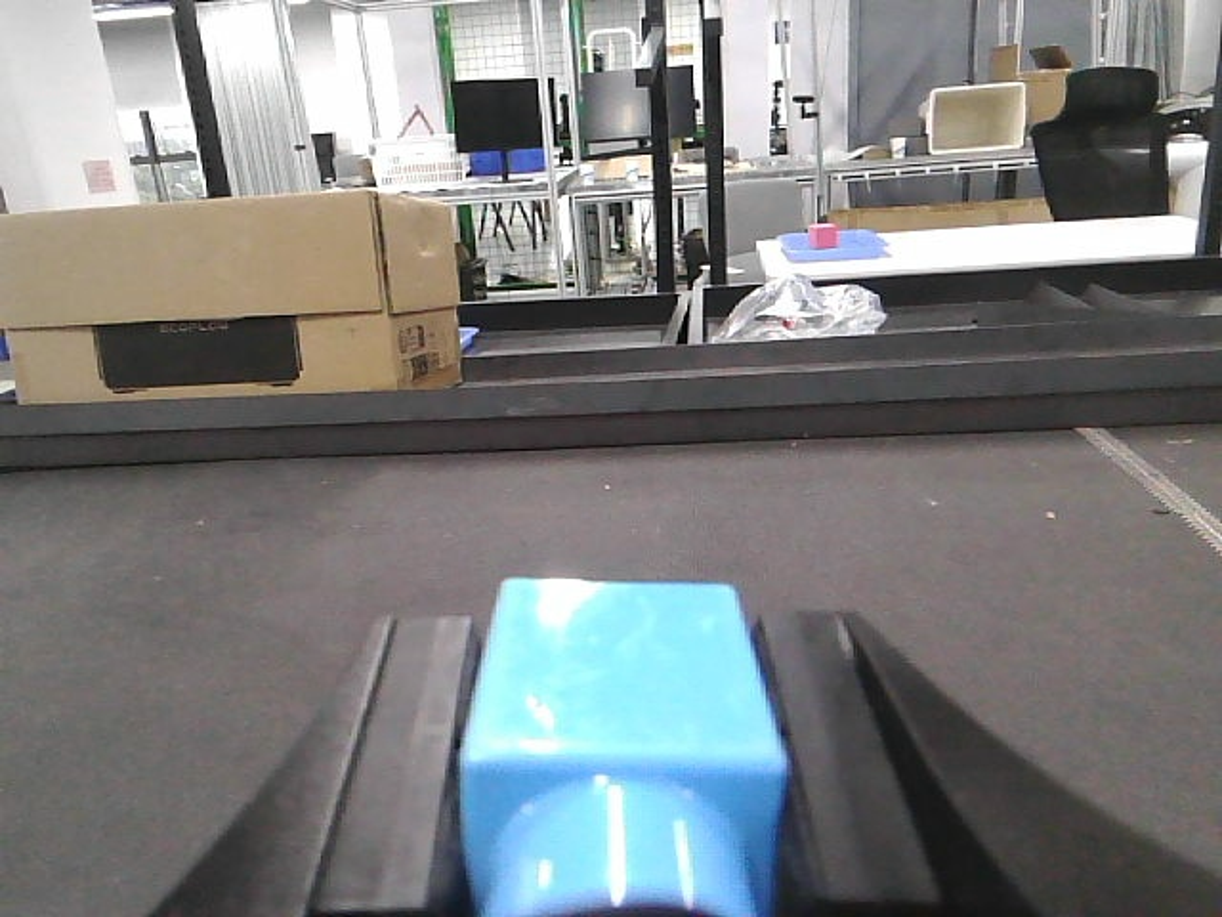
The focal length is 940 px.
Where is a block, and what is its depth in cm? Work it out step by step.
Location: (621, 709)
Opposite edges: (461, 747), (787, 747)
Span in the image = 787 - 461 = 326 px
Actual span ≈ 2.9 cm
Depth = focal length × actual span / span in the image = 940 × 2.9 / 326 = 8.4 cm
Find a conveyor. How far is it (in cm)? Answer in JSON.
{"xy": [993, 537], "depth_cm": 75.5}
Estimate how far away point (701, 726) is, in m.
0.09
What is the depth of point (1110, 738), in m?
0.53
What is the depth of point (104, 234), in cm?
102.7
